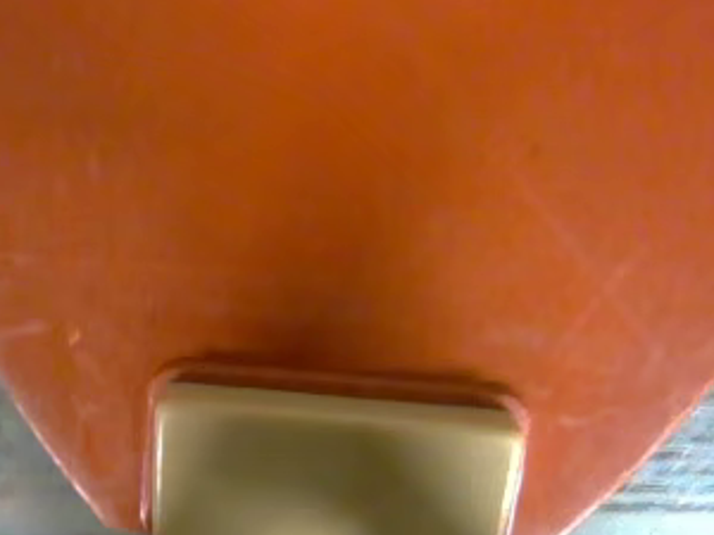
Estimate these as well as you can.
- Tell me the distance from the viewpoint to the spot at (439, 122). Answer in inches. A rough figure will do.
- Estimated at 3 in.
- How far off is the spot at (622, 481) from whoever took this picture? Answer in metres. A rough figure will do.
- Roughly 0.09 m.
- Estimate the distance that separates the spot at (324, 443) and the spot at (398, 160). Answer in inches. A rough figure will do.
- I'd say 1 in.
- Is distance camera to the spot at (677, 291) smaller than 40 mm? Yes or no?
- no
